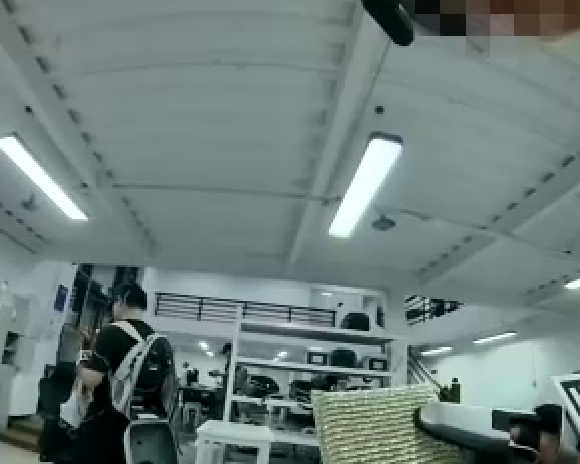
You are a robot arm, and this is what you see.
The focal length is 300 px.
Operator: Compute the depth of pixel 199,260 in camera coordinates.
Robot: 4.29 m
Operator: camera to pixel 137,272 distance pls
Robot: 5.97 m
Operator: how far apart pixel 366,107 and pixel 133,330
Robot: 2.07 m
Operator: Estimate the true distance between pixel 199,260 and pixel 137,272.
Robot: 2.60 m
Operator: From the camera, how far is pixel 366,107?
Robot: 2.16 m
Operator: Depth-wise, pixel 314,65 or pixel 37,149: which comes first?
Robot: pixel 314,65
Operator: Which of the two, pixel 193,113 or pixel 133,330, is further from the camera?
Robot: pixel 193,113
